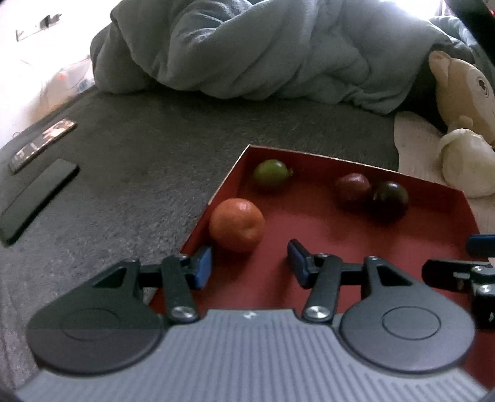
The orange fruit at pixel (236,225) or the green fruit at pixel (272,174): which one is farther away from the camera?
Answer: green fruit
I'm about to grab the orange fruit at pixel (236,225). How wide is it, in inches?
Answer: 1.4
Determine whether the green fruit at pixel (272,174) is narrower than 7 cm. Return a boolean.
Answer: True
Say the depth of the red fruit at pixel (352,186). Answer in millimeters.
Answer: 184
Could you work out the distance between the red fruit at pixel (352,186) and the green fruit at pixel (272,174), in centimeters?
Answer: 7.2
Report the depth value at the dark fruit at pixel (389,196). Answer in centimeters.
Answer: 16.9
